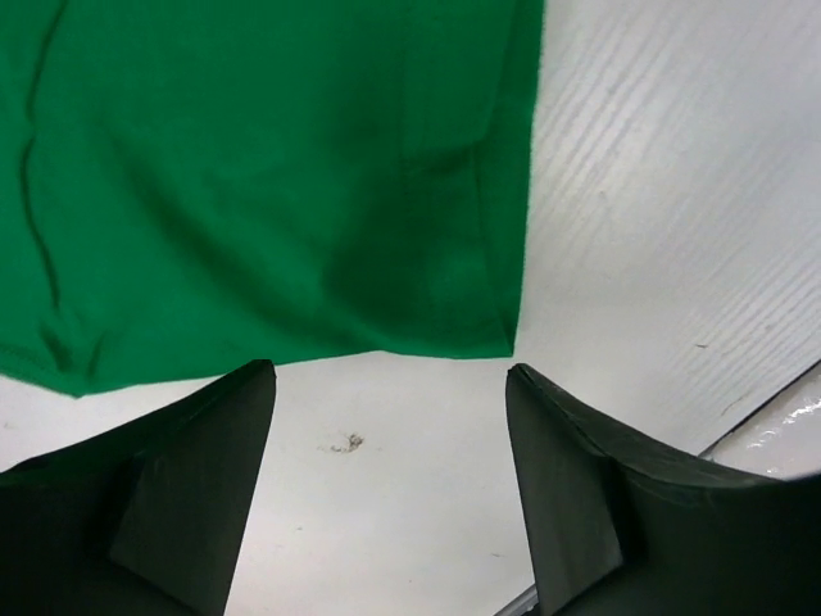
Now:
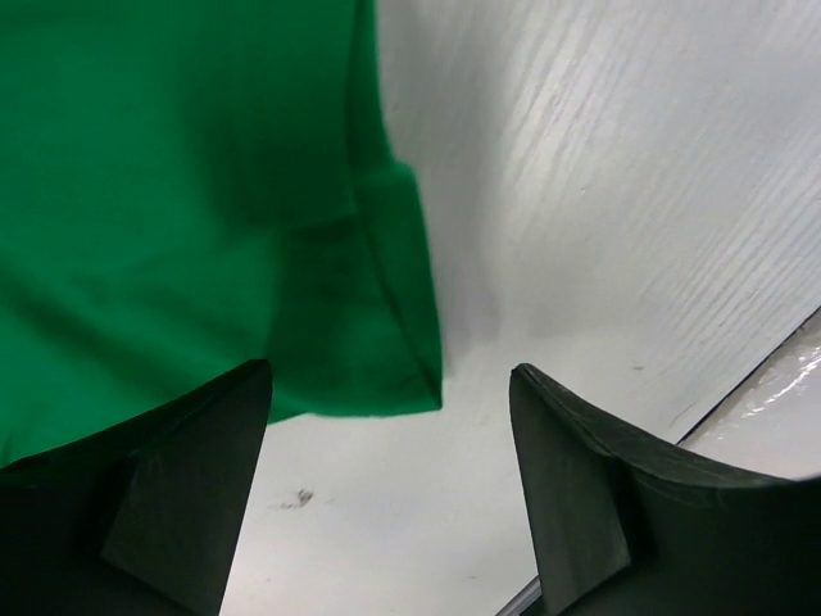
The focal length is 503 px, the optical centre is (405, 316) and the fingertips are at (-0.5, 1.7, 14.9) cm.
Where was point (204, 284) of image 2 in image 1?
[317, 202]
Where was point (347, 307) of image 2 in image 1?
[445, 242]
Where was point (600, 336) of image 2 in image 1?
[670, 309]
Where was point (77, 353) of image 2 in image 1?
[188, 256]
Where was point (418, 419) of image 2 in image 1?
[488, 365]
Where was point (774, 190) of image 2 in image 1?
out of view
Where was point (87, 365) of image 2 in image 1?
[194, 269]
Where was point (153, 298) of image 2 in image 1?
[268, 210]
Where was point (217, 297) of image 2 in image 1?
[326, 217]
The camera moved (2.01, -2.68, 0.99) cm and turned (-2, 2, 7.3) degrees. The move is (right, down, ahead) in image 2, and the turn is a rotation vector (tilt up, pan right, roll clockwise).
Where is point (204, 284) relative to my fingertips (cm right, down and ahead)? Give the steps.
In image 1: (317, 202)
Lens distortion: small
Without the rotation = (317, 202) rotated by (2, -2, -7.3) degrees = (283, 196)
Parallax in y = 196 - 284 = -88 px
Pixels from centre = 196 - 316 = -120 px
Depth = (focal length * move down - pixels from centre * move ahead) / parallax = (503 * (-2.68) - (-120) * 0.99) / (-88) = (-1348.04 - (-118.8)) / (-88) = -1229.24 / (-88) = 14.0 cm
Right of the camera = (x - centre x) * depth / focal length = (204 - 405) * 14.0 / 503 = -5.6 cm
Down from the camera = (y - centre y) * depth / focal length = (284 - 316) * 14.0 / 503 = -0.9 cm
Offset = (right, down, depth) - fingertips = (-5.6, -0.9, 14.0) - (-0.5, 1.7, 14.9) = (-5.1, -2.6, -0.9) cm
Between the fingers? no
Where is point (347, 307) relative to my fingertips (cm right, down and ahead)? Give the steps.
In image 1: (445, 242)
Lens distortion: small
Without the rotation = (445, 242) rotated by (2, -2, -7.3) degrees = (417, 221)
Parallax in y = 221 - 307 = -86 px
Pixels from centre = 221 - 316 = -95 px
Depth = (focal length * move down - pixels from centre * move ahead) / parallax = (503 * (-2.68) - (-95) * 0.99) / (-86) = (-1348.04 - (-94.05)) / (-86) = -1253.99 / (-86) = 14.6 cm
Right of the camera = (x - centre x) * depth / focal length = (347 - 405) * 14.6 / 503 = -1.7 cm
Down from the camera = (y - centre y) * depth / focal length = (307 - 316) * 14.6 / 503 = -0.3 cm
Offset = (right, down, depth) - fingertips = (-1.7, -0.3, 14.6) - (-0.5, 1.7, 14.9) = (-1.2, -2.0, -0.3) cm
Between the fingers? maybe
